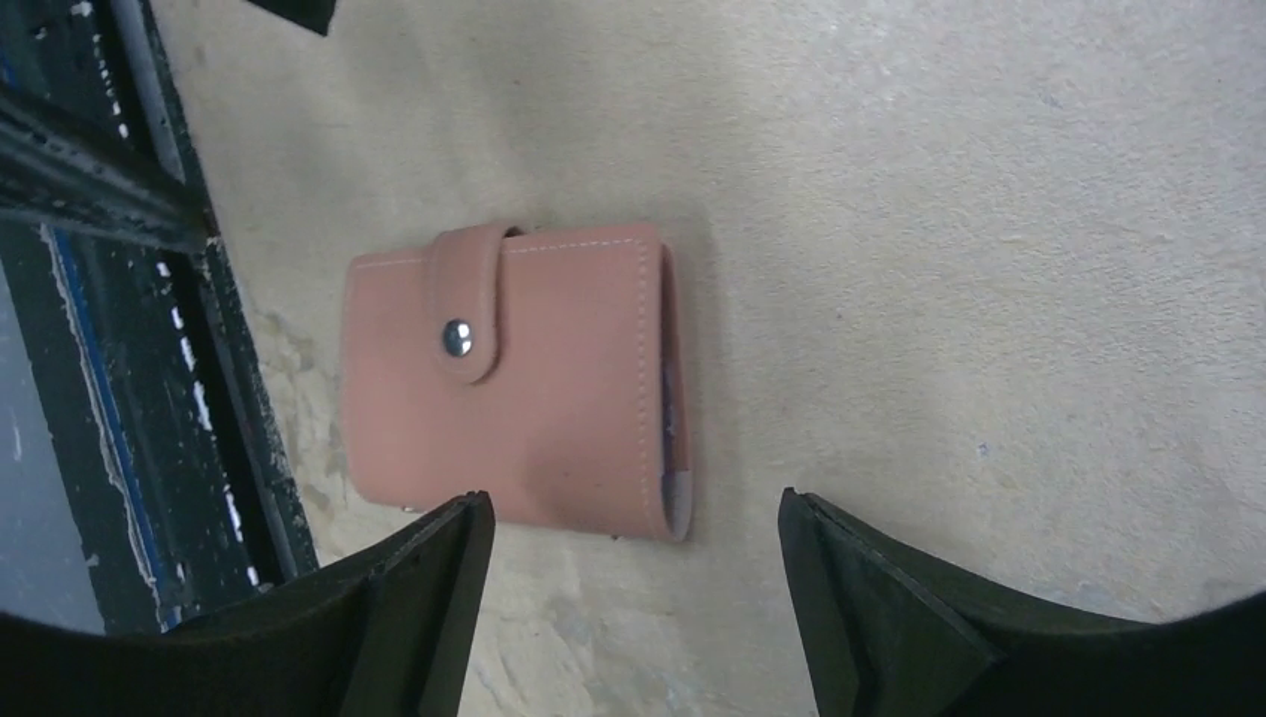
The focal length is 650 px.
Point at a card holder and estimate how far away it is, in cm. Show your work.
Location: (515, 389)
Edges: (515, 520), (518, 232)
Size in the image = √((518 - 515)² + (520 - 232)²) = 288 px
Actual size ≈ 7.5 cm
Depth = focal length · actual size / size in the image = 650 · 7.5 / 288 = 16.9 cm
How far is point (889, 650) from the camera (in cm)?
8.5
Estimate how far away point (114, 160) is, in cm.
10.3
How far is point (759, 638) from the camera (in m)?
0.17
